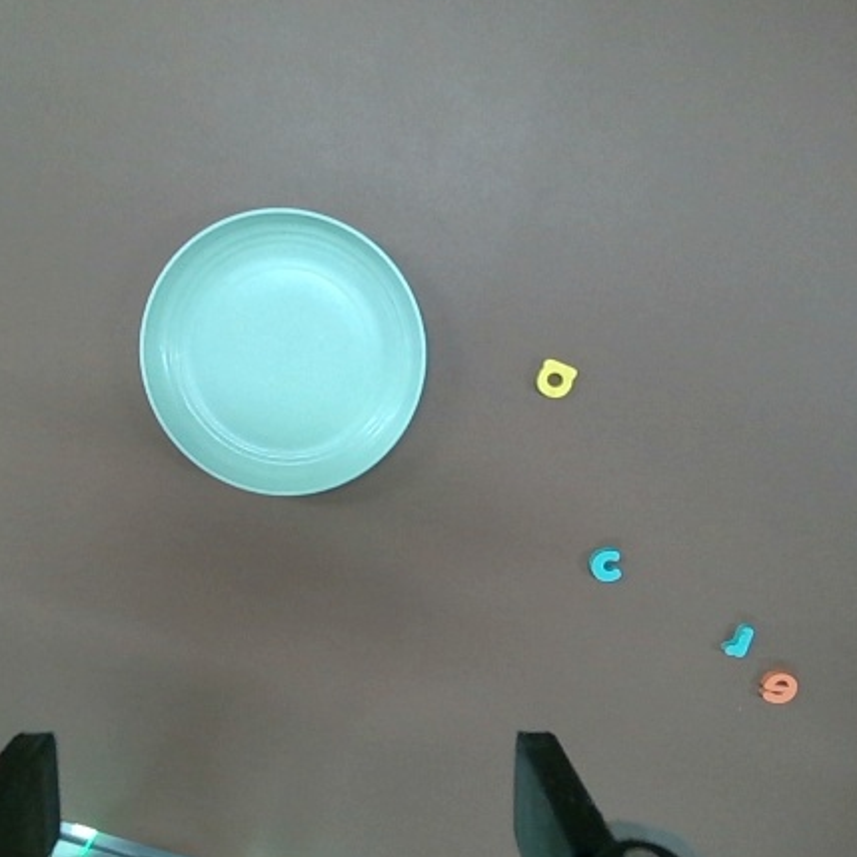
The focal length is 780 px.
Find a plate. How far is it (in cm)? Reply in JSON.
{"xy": [280, 326], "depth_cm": 54.6}
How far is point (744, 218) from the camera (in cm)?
52.0
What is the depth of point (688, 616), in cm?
59.1
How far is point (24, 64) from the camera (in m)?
0.517
